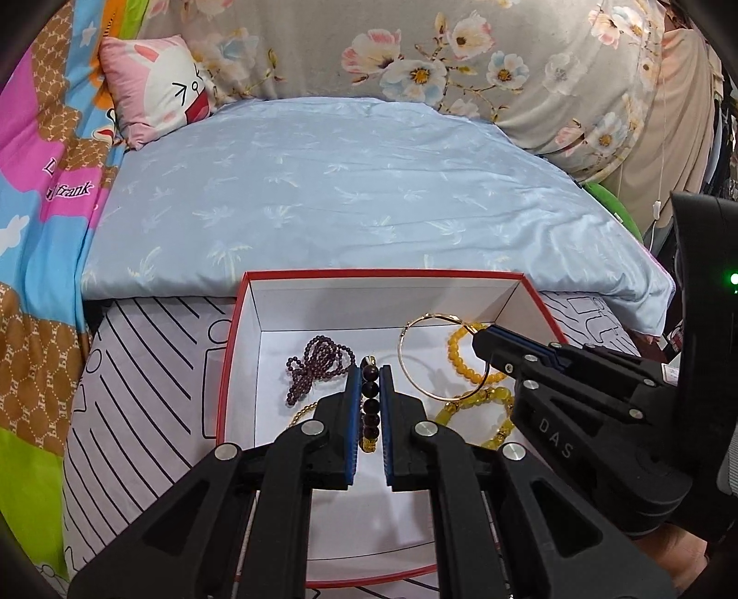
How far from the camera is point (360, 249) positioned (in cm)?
25.9

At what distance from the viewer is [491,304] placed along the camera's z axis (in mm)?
245

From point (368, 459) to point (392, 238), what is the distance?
0.20 meters

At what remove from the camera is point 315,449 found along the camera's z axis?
69mm

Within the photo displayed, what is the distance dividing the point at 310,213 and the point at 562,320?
317 millimetres

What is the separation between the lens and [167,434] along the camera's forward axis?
0.15 metres

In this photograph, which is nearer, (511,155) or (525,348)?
(525,348)

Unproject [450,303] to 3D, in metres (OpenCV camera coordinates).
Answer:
(0.069, 0.004, 0.235)

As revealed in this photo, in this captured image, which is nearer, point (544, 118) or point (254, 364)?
point (254, 364)

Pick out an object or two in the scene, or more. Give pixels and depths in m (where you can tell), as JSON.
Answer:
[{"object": "dark purple bead strand", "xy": [314, 364]}, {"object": "thin gold bangle", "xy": [411, 337]}, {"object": "light blue sheet", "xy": [346, 184], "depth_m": 0.350}, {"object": "dark bead bracelet", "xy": [370, 408]}, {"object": "pink bunny pillow", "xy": [157, 83]}]

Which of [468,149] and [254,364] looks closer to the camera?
[254,364]

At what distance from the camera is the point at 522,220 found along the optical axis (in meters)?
0.37

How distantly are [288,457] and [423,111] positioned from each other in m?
0.98

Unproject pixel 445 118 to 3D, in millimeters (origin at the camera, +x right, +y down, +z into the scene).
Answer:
(254, -600, 777)

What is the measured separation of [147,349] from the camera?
0.609 ft

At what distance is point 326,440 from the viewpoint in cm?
7.3

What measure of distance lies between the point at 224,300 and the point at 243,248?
1.99 inches

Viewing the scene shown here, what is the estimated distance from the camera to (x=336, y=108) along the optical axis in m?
0.70
